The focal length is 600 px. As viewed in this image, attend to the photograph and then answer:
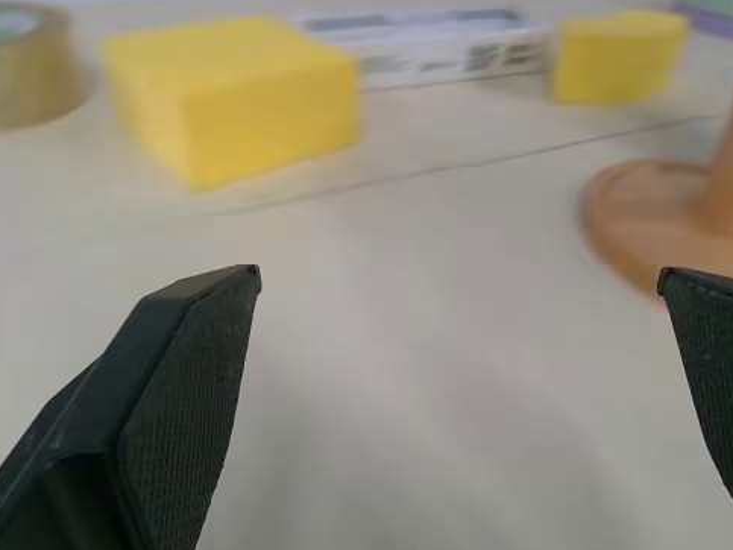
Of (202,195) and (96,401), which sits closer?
(96,401)

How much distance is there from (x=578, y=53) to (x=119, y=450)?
1.304 feet

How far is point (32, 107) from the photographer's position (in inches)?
13.79

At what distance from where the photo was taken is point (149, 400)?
66mm

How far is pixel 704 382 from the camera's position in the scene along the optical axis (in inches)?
3.39

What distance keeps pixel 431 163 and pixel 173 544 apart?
0.279m

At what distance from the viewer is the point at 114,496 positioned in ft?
0.203

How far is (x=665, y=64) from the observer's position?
1.336ft

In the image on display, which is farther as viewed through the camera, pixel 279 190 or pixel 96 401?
pixel 279 190

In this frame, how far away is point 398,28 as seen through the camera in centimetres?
40.8

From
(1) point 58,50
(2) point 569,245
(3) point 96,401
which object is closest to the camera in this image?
(3) point 96,401

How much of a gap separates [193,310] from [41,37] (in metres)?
0.340

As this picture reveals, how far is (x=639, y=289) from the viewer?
0.802 ft

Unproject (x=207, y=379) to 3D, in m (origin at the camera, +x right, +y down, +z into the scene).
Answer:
(-0.021, 0.014, 0.081)

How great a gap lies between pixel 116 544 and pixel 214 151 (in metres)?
0.247

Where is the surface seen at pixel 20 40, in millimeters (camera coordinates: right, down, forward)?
(-188, -128, 331)

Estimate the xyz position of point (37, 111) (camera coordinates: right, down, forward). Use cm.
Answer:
(-19.0, -9.5, 35.4)

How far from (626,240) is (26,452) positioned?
24.8 centimetres

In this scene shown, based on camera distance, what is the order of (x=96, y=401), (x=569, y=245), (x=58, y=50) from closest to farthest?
(x=96, y=401), (x=569, y=245), (x=58, y=50)

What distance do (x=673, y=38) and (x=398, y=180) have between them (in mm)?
243

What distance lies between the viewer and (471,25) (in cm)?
42.6

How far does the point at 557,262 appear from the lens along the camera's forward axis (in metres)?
0.263

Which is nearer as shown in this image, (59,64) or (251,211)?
(251,211)
